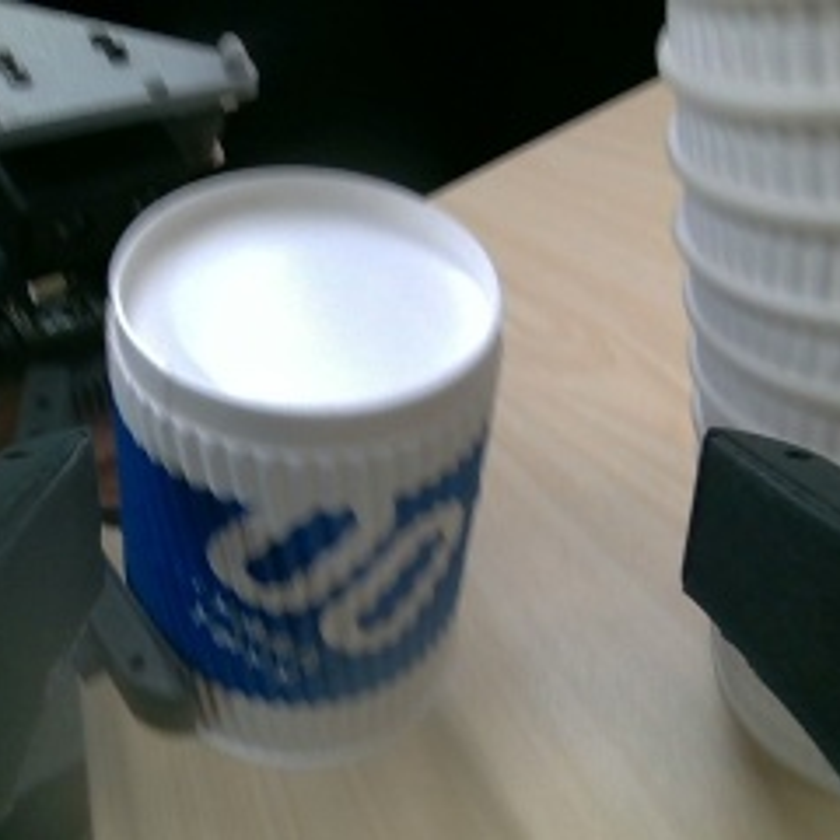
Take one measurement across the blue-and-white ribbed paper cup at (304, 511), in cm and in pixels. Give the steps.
Real size ~ 10.2 cm
Opposite edges: (304, 169), (304, 761)
Size in pixels = 761 - 169 = 592 px
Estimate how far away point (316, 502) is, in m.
0.099
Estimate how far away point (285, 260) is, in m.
0.114
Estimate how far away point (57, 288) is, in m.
0.185
